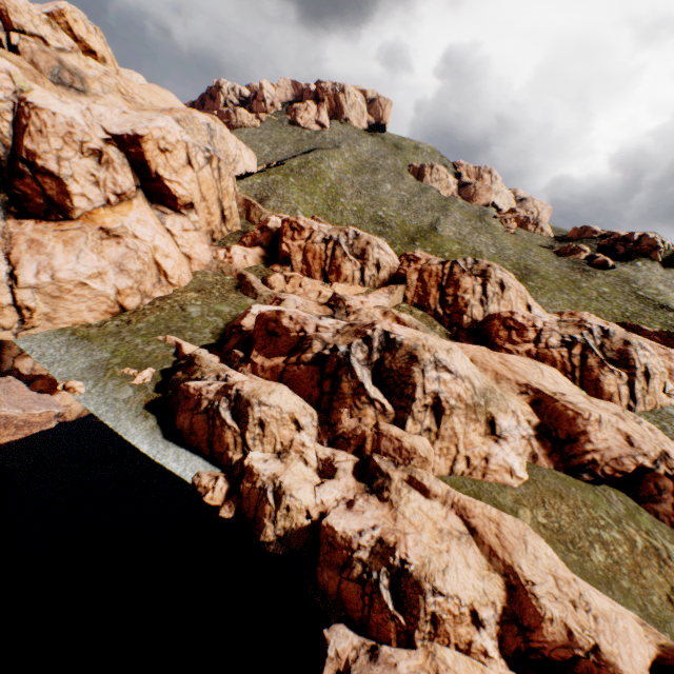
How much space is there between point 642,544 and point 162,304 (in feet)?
132

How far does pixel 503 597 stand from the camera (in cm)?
1433

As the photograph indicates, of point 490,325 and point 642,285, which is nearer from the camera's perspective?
point 490,325

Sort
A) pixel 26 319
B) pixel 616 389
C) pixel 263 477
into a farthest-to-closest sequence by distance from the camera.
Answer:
pixel 616 389 > pixel 26 319 > pixel 263 477

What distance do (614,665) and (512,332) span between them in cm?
2735

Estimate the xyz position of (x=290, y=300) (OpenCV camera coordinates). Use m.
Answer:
(-4.91, -3.81, 35.31)

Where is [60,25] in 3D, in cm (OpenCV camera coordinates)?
(-3781, -4256, 4609)

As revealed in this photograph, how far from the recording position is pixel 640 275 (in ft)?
214

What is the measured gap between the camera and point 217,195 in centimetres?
4634

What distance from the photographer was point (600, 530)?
776 inches

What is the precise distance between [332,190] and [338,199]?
3.15 meters

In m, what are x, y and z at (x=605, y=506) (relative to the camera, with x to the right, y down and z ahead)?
(16.84, 10.62, 21.17)

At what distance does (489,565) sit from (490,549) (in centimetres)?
68

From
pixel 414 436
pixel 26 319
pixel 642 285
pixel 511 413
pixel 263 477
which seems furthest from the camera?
pixel 642 285

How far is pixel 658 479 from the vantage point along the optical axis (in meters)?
22.1

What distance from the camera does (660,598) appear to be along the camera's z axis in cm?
1692

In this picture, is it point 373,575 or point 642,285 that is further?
point 642,285

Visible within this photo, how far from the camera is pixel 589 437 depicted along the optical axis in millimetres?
22875

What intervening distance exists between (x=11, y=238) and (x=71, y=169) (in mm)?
8373

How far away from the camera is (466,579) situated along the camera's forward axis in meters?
14.1

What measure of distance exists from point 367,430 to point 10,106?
141 feet

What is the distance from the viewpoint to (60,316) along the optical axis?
2759cm

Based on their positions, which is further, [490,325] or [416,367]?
[490,325]
